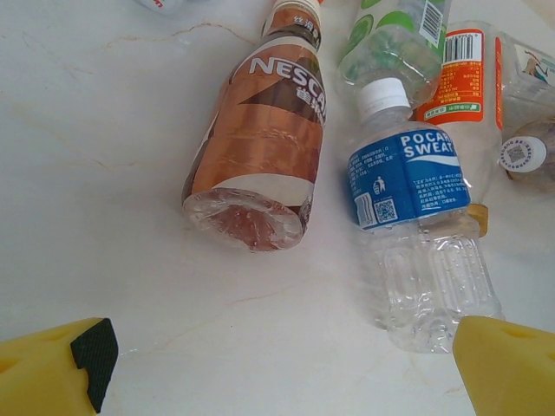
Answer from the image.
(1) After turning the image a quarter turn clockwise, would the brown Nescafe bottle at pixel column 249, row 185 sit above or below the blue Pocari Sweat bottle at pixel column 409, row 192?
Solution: Above.
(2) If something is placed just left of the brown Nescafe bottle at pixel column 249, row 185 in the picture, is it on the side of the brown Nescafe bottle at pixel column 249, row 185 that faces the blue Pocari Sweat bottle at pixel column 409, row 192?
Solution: No.
